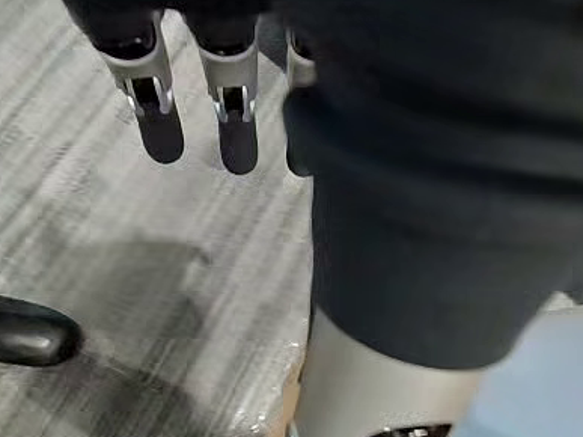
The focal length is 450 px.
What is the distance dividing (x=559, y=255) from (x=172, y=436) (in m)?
0.560

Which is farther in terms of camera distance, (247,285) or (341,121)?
(247,285)

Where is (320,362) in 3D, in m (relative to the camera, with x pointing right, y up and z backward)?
(0.006, -0.028, -0.087)

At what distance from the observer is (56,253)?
0.547m

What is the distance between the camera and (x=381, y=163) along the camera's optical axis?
6.1 cm

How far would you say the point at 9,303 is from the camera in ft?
1.687

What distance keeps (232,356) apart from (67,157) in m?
0.325

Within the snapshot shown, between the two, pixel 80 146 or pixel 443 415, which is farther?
pixel 80 146

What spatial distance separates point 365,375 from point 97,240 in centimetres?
54.9

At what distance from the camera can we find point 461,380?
0.073 m

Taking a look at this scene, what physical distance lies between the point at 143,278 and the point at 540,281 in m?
0.553

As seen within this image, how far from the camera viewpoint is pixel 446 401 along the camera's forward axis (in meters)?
0.075

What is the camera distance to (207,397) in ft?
1.796

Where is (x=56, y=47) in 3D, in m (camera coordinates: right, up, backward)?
(-0.304, 0.218, -0.629)

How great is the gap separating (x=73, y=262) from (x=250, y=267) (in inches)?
8.59

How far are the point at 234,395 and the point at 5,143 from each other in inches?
16.38

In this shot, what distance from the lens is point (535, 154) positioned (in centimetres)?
5.7

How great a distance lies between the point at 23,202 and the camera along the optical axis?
555 mm

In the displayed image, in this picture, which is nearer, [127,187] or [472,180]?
[472,180]

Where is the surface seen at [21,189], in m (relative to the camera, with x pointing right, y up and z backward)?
(-0.323, 0.033, -0.560)

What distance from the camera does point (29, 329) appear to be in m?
0.502
